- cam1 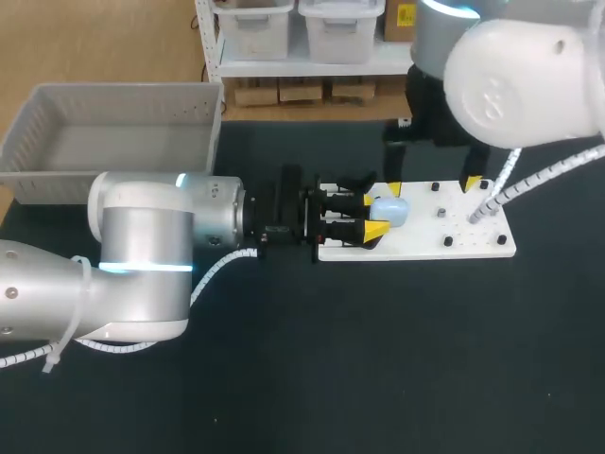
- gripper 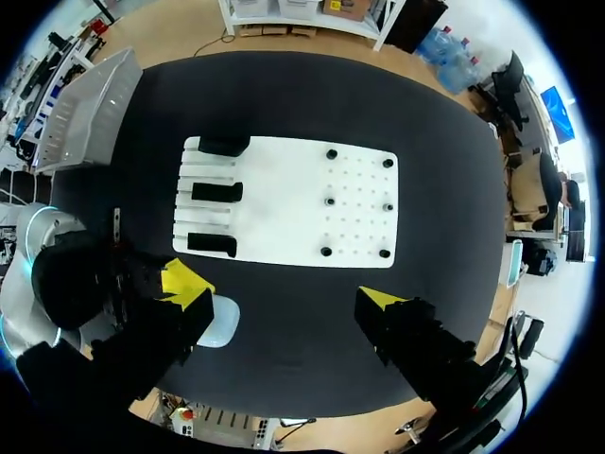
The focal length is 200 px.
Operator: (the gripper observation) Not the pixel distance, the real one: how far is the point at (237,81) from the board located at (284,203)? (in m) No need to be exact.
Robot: The distance is about 0.21 meters.
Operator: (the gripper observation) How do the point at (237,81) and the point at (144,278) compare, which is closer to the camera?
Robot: The point at (144,278) is closest.
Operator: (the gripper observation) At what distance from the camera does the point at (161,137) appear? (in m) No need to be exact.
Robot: Roughly 0.24 meters from the viewpoint.
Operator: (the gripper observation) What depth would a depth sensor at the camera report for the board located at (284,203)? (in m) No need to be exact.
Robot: Its depth is about 0.24 meters.
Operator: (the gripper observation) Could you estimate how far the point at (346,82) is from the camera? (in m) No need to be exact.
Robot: 0.25 meters or so.
